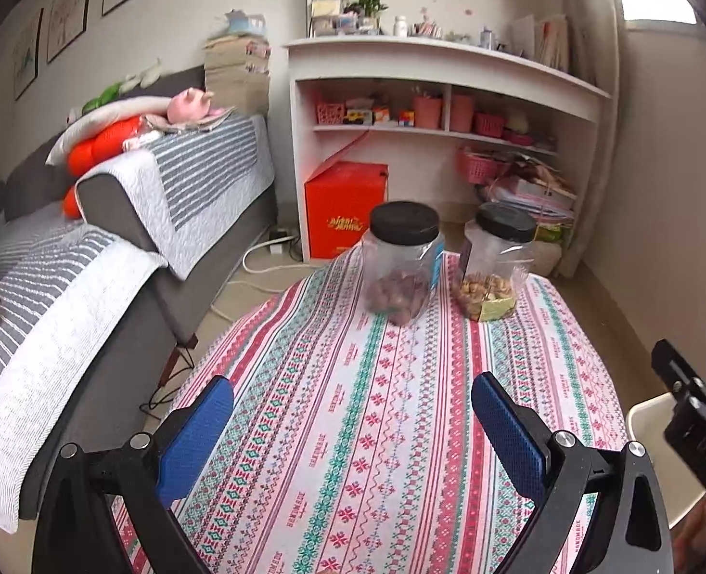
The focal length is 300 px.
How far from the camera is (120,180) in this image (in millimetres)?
403

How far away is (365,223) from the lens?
97.0cm

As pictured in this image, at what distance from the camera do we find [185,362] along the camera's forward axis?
2.222 feet

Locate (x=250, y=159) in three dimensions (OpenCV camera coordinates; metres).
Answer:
(-0.351, -0.437, 0.905)

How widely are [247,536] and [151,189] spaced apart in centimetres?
62.6

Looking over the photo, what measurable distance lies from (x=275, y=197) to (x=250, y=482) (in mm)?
1173

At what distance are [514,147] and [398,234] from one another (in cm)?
96.5

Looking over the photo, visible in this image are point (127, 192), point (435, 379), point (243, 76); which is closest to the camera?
point (435, 379)

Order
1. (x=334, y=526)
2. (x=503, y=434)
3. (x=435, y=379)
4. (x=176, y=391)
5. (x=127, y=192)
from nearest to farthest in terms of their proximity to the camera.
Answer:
(x=503, y=434) → (x=334, y=526) → (x=435, y=379) → (x=127, y=192) → (x=176, y=391)

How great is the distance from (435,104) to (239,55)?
0.707m

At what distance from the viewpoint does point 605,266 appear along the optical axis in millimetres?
776

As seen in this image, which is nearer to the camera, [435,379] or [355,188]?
[435,379]

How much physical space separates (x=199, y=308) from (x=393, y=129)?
0.867 metres

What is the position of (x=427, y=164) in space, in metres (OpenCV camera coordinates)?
(0.320, -0.526, 1.173)

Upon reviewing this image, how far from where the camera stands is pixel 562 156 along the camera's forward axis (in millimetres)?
846

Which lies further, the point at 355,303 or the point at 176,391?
the point at 176,391

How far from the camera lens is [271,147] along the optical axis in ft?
3.632

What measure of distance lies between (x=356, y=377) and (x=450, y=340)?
149mm

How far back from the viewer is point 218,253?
0.820 meters

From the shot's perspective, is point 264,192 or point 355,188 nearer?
point 355,188

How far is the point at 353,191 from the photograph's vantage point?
0.908 meters

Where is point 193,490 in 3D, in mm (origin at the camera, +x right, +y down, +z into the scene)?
(-172, 217, 227)

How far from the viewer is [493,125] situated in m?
0.901
